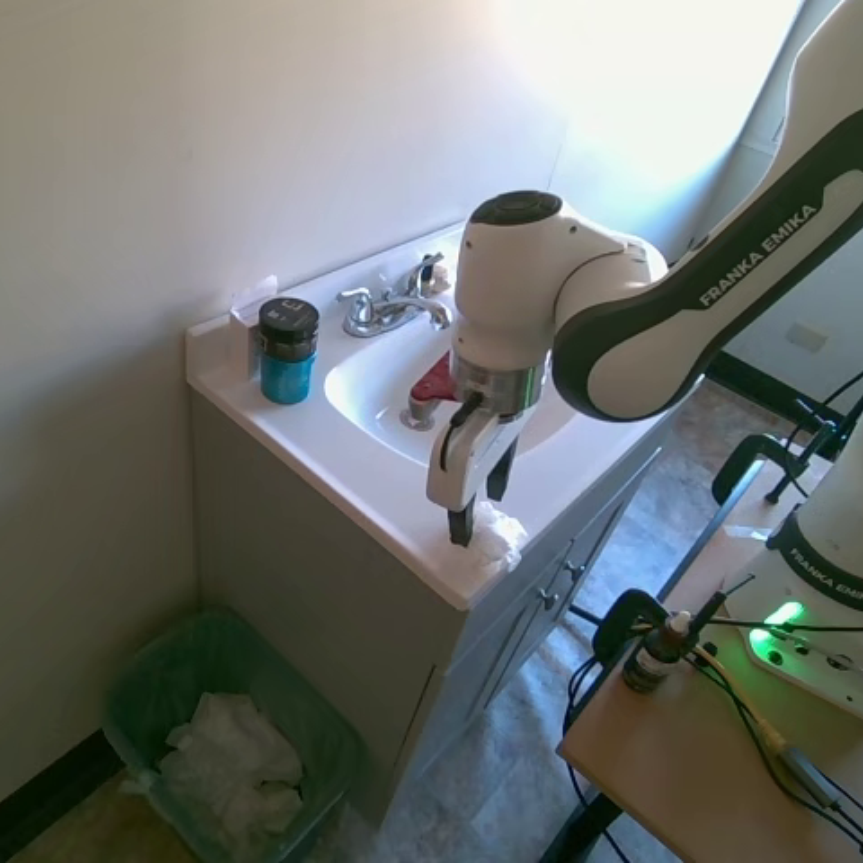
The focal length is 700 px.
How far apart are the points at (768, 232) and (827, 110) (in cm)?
7.6
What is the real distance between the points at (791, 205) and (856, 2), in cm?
13.3
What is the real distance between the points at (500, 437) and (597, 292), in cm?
19.3
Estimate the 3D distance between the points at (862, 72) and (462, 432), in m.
0.355
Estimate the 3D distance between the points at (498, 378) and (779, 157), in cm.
25.0
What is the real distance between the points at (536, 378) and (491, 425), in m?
0.057
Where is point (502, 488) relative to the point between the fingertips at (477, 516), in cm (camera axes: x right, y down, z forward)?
3.0, -3.0, 1.2
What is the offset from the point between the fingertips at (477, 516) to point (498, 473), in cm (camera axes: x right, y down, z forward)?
2.4, -4.7, 0.3
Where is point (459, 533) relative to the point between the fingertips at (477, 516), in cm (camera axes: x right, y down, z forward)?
-2.6, 1.1, -4.8
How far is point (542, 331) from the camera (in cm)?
58.4
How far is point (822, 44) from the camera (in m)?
0.442
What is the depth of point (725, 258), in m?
0.445
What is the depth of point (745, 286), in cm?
45.2
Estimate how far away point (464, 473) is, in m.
0.608
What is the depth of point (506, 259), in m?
0.537
